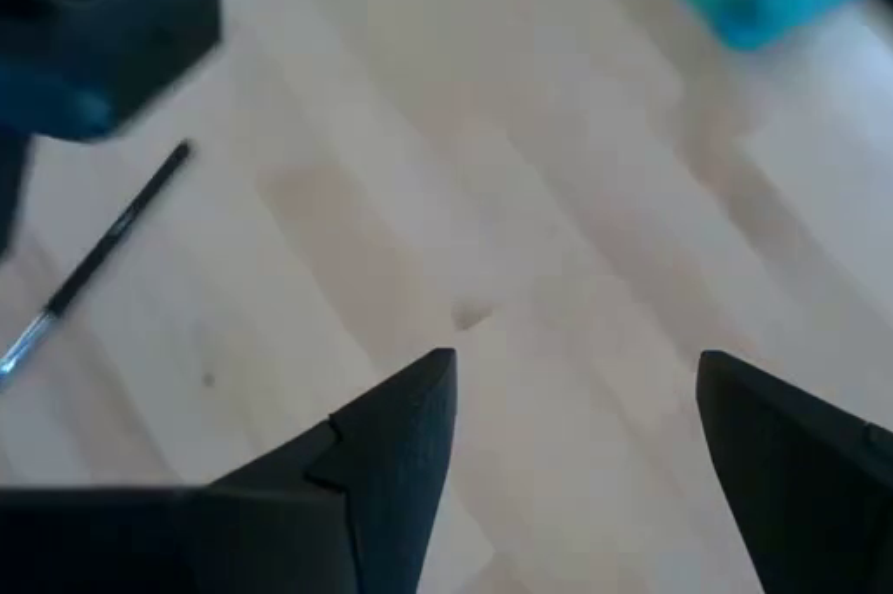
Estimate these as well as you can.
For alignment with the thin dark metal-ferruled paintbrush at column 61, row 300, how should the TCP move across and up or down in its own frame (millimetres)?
226 left, then 43 down
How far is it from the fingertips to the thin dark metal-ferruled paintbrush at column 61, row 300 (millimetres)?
269
